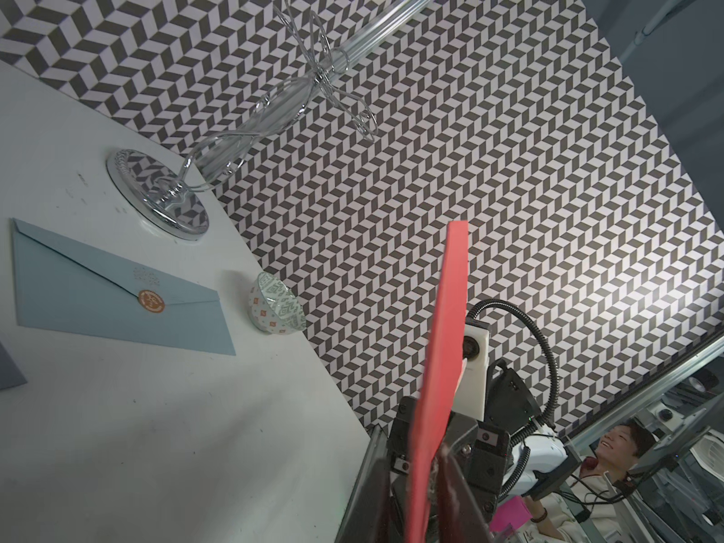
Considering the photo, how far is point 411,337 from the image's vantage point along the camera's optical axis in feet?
2.396

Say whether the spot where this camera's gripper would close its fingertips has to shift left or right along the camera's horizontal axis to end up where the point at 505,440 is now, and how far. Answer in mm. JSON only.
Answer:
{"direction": "right", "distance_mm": 114}

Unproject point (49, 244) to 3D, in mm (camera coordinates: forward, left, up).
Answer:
(344, 303, 23)

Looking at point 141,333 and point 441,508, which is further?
point 141,333

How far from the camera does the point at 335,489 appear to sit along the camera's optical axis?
18.29 inches

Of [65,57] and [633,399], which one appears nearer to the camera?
[65,57]

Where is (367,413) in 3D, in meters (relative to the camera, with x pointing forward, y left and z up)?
(0.742, -0.019, -0.335)

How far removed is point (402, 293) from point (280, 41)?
0.546 m

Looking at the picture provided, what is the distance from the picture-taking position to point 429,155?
2.416 ft

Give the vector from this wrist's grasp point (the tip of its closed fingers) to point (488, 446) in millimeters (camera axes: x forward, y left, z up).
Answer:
(156, -99, -87)

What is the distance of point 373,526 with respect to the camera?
0.060 m

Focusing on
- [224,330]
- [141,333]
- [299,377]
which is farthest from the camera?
[299,377]

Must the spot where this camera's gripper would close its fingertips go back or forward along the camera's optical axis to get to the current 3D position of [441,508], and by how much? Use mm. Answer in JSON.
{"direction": "back", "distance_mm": 17}

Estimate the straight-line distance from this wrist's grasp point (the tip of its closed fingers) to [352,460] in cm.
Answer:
53.8

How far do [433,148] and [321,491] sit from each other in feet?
2.275

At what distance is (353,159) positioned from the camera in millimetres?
771

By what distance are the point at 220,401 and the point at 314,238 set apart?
456 mm

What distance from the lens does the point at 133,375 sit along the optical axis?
0.324m

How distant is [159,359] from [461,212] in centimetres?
62.9

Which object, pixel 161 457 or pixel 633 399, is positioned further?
pixel 633 399

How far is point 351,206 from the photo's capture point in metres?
0.769

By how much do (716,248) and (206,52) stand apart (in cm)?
112.1

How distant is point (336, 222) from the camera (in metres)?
0.775

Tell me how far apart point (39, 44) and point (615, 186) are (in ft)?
3.334

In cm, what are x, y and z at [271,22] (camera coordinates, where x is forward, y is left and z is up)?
(60.7, 15.8, 42.2)

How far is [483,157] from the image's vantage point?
0.713 m

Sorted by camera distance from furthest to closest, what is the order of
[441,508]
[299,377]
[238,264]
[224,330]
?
[238,264]
[299,377]
[224,330]
[441,508]
